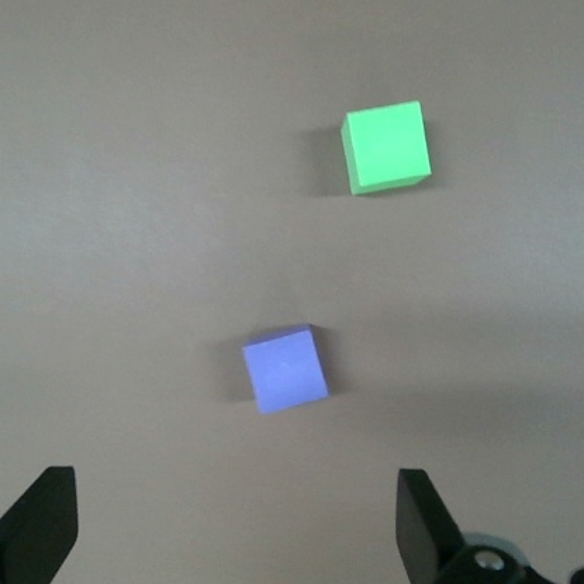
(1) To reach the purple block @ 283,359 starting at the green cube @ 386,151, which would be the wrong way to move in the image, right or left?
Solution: right
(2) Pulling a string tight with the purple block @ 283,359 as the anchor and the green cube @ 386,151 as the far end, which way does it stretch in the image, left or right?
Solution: right
